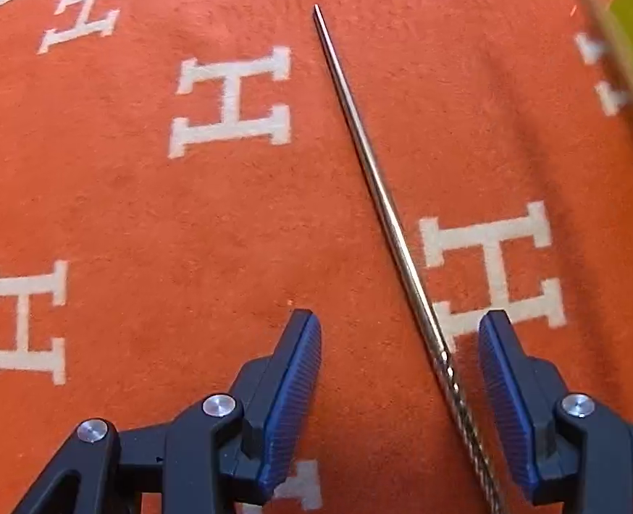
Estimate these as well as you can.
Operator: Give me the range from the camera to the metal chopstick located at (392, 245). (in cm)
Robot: 14.1 centimetres
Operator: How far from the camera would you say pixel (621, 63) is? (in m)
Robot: 0.149 metres
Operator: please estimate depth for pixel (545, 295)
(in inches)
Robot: 5.3 inches
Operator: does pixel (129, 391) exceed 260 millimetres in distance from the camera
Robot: No
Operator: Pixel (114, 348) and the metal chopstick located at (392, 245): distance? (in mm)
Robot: 101 millimetres
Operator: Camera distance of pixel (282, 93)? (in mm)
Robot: 159 millimetres
